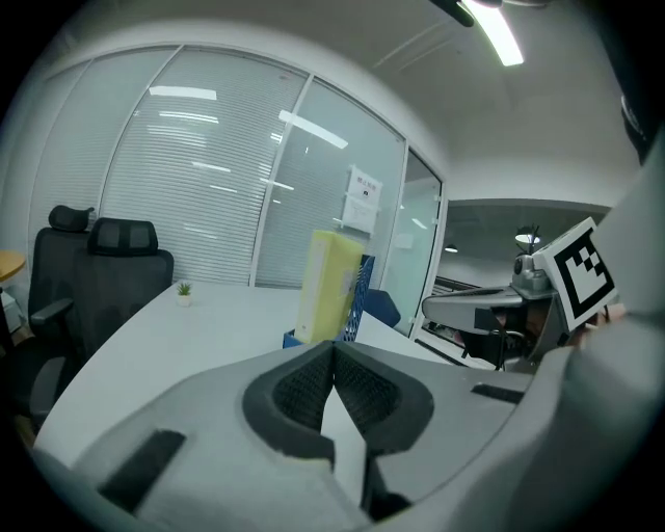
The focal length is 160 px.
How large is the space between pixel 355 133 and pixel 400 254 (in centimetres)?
125.6

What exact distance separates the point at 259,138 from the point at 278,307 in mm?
999

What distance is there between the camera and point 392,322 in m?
1.178

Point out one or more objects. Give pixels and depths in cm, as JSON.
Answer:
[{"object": "yellow folder", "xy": [330, 287], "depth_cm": 28.9}, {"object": "blue holder", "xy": [357, 300], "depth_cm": 42.1}]

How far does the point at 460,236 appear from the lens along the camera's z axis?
4.912 metres

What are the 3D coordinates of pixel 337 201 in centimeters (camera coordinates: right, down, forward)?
(3.4, -46.6, 109.8)

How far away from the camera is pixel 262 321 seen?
0.532 m

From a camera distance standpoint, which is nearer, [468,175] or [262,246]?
[262,246]

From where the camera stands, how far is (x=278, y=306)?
70.5 cm

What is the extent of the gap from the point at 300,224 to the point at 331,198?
30.2 centimetres

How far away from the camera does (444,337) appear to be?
6.911 ft

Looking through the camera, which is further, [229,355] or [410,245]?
[410,245]

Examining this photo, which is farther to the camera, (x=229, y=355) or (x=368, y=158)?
(x=368, y=158)

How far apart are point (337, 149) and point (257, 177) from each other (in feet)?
2.063

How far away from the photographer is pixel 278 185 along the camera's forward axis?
888 millimetres

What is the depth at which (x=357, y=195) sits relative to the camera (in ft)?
3.812

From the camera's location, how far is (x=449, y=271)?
552.4cm

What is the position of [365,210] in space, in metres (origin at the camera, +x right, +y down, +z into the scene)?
(0.266, -0.442, 1.220)
